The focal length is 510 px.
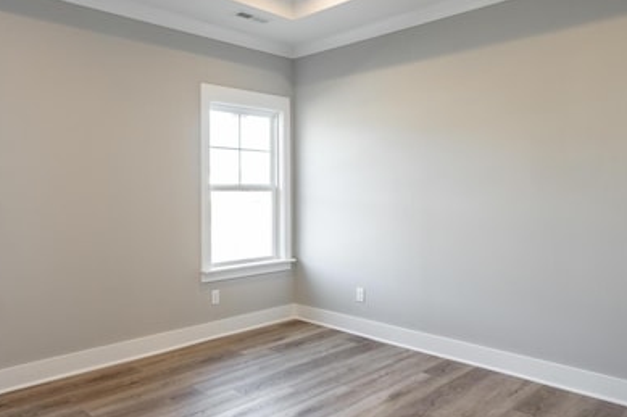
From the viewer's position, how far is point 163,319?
4001 millimetres

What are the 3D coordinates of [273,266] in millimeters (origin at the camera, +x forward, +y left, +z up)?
(4859, 399, -548)

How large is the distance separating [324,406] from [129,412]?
1.15 metres

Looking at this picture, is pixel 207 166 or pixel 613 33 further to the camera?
pixel 207 166

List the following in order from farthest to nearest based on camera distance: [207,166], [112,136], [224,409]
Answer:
[207,166] > [112,136] > [224,409]

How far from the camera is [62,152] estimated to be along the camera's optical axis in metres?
3.35

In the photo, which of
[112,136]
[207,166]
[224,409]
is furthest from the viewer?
[207,166]

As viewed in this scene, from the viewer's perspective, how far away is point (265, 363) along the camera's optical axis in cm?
382

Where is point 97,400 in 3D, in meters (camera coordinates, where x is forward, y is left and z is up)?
(3.07, 1.34, -1.18)

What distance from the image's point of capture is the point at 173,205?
159 inches

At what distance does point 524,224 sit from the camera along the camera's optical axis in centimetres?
363

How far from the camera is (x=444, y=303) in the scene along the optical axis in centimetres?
406

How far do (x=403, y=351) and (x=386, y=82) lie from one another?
2215 millimetres

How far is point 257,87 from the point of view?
4.68 m

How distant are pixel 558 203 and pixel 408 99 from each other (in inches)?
55.0

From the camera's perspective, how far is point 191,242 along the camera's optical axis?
4175mm

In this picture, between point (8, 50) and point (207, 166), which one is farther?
point (207, 166)

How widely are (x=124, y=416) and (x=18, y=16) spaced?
2.59m

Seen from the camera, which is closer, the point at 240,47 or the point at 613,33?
the point at 613,33

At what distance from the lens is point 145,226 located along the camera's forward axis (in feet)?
12.7

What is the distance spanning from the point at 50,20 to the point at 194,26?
1.16 m

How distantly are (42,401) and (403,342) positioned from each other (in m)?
2.70

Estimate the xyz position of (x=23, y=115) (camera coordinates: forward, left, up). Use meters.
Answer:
(3.15, 1.90, 0.61)
